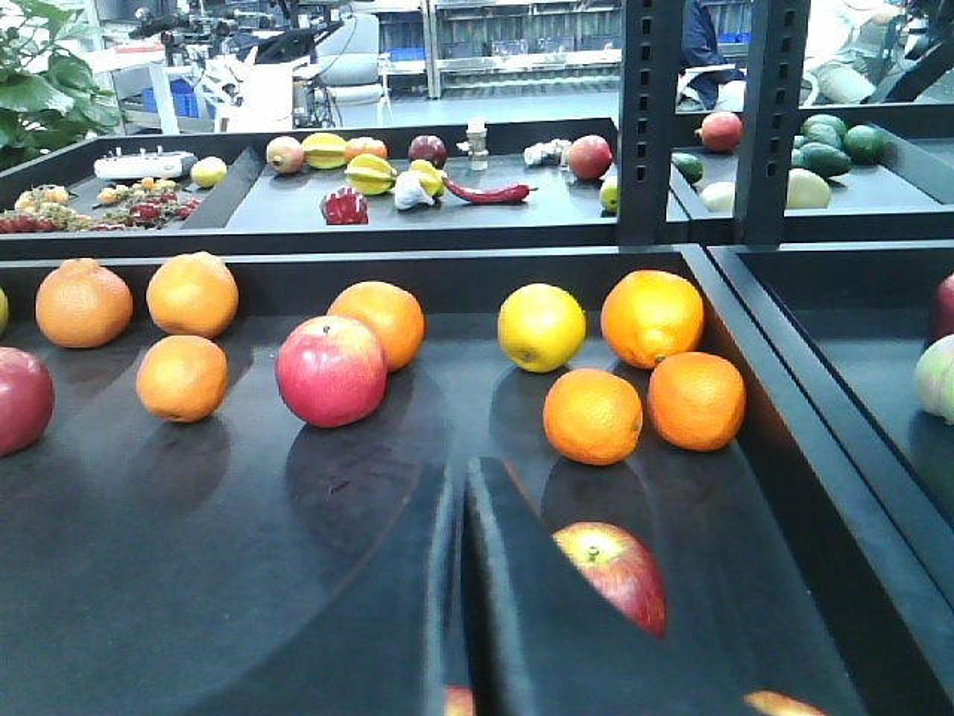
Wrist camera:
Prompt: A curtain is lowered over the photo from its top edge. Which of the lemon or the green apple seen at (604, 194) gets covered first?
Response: the green apple

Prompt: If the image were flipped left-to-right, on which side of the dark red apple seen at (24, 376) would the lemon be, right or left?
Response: left

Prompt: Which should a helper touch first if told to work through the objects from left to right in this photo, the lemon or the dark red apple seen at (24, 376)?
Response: the dark red apple

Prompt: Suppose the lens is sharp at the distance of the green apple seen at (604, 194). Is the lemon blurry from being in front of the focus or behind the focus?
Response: in front of the focus

